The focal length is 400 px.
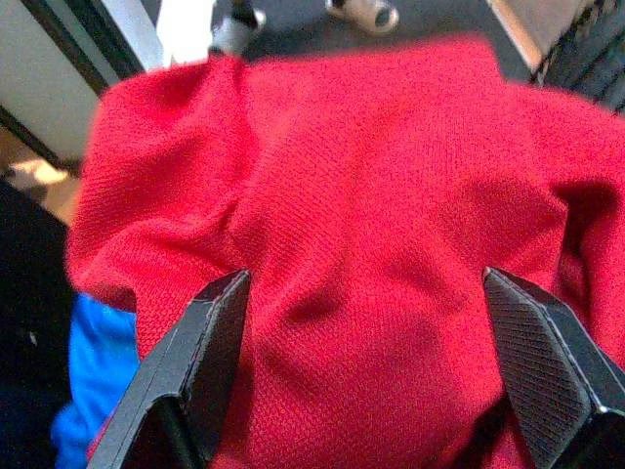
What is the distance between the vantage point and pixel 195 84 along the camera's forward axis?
0.130 m

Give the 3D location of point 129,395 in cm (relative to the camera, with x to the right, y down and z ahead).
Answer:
(-3.2, 2.7, 6.7)

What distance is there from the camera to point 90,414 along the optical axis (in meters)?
0.206

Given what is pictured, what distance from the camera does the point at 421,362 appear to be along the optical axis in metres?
0.097

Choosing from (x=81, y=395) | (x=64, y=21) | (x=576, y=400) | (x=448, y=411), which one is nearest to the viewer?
(x=576, y=400)

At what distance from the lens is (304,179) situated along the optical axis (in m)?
0.101

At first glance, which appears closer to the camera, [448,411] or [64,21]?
[448,411]

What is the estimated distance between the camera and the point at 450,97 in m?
0.115

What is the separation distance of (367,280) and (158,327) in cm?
5.4

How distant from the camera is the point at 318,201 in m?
0.100

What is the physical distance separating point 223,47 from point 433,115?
1.159 m

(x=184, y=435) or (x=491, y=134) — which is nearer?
(x=184, y=435)

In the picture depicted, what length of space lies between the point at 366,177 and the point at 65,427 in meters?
0.219

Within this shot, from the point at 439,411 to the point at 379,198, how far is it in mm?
54

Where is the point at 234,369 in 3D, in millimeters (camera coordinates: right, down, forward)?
(-20, 32, 95)

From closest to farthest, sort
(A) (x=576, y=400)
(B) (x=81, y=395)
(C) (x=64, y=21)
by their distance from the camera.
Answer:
(A) (x=576, y=400) → (B) (x=81, y=395) → (C) (x=64, y=21)

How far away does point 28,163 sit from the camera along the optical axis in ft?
3.489

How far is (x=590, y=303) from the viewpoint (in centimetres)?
12.0

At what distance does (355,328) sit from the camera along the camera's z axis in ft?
0.318

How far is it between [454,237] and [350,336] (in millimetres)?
38

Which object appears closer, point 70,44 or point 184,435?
point 184,435

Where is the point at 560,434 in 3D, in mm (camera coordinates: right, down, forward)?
(43, 35, 70)

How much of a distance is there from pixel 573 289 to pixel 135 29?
1.024 metres
